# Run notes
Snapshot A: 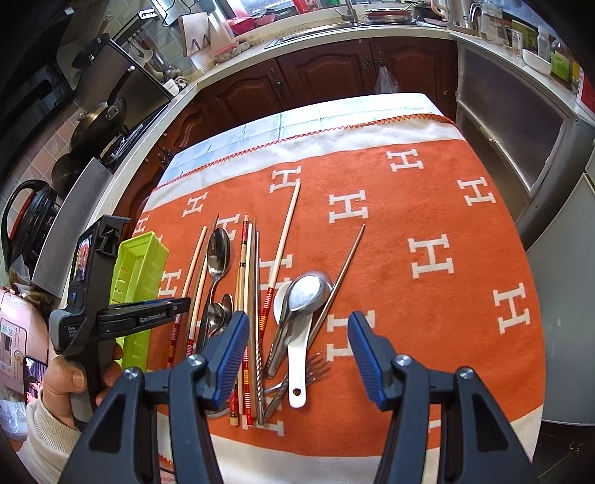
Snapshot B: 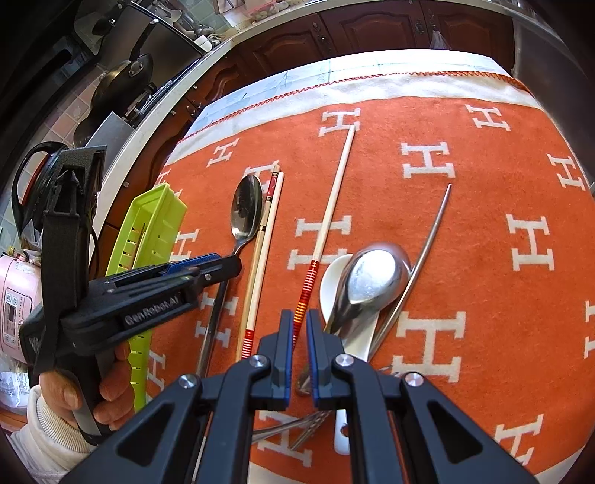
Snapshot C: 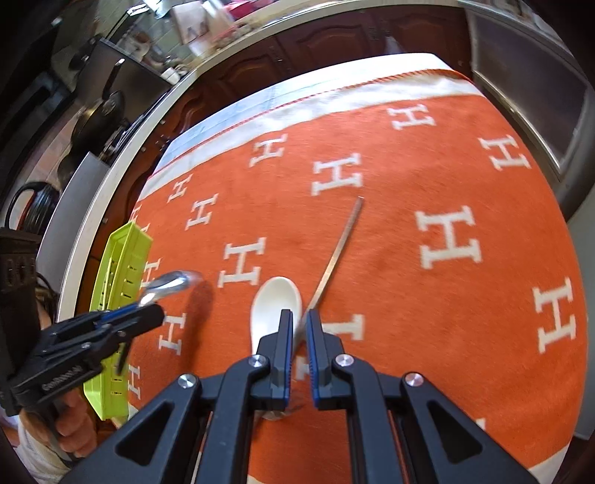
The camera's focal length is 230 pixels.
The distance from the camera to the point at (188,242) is 26 centimeters.
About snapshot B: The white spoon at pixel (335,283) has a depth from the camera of 15 centimeters.
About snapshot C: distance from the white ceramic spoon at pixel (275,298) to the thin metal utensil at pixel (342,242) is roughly 6 centimeters
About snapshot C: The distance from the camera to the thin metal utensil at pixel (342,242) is 17 centimeters.
